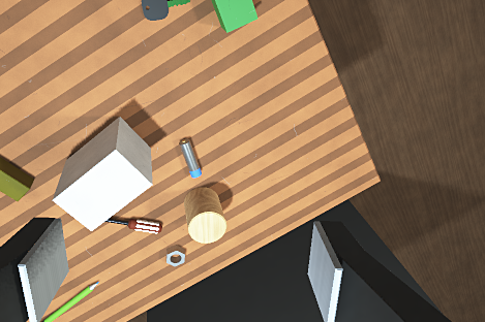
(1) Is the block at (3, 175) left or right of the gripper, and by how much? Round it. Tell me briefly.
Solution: For the block at (3, 175): 23 centimeters left.
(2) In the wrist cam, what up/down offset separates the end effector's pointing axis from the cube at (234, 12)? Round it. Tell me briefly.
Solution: Estimate: 8 centimeters up.
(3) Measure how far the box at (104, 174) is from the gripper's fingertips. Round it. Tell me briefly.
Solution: Something like 28 centimeters.
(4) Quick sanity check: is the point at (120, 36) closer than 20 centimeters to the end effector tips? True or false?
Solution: false
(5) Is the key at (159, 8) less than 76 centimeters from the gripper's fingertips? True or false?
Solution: true
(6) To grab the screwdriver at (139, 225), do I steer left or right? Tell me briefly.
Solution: Left, as far as I can tell.
